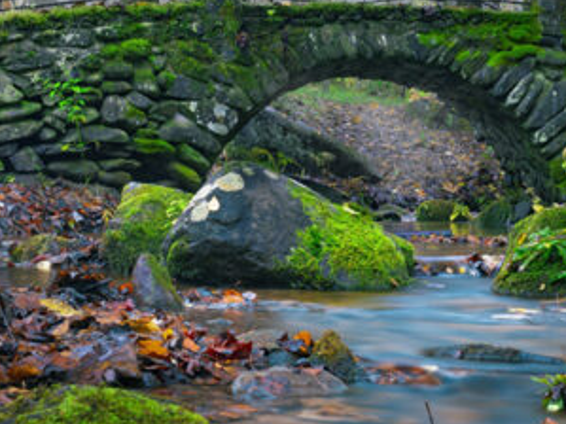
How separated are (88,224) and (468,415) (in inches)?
306

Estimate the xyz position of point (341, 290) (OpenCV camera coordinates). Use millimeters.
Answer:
(469, 627, 6886)

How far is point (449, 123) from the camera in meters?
22.6

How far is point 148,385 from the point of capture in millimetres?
3630

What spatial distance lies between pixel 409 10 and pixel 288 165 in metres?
4.84

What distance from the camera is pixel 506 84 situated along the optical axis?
524 inches

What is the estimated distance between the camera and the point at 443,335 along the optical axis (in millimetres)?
5247

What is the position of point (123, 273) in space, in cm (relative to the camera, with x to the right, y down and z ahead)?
(-130, 50, 709)

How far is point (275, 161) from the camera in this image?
54.6 feet

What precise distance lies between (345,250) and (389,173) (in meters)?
12.0

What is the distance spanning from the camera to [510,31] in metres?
13.4

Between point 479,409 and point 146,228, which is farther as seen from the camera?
point 146,228

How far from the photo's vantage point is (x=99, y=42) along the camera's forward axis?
40.8 ft

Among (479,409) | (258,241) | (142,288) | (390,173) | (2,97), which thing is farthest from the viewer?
(390,173)

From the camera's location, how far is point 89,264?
287 inches

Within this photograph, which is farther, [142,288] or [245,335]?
[142,288]

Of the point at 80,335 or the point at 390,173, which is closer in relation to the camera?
the point at 80,335

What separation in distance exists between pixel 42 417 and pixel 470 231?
1146 centimetres

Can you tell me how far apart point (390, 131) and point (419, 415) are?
63.4 ft

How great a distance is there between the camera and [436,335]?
5.24 m

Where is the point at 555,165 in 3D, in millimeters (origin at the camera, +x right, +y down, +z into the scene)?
(4276, -727, 13465)

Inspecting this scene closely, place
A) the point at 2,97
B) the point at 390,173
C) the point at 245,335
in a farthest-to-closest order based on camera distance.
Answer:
the point at 390,173, the point at 2,97, the point at 245,335

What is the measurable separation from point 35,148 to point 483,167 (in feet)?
32.7
